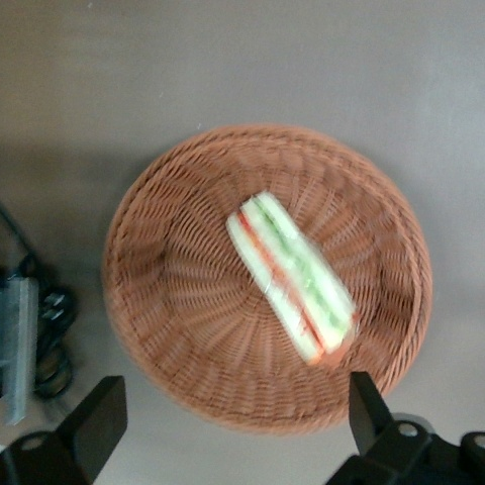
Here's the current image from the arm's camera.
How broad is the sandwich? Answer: 5.5 cm.
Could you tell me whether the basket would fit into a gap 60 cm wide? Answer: Yes.
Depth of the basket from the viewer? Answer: 40.1 cm.
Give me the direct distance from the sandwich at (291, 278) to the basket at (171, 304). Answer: 16.7 cm.
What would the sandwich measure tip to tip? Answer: 14.8 cm.
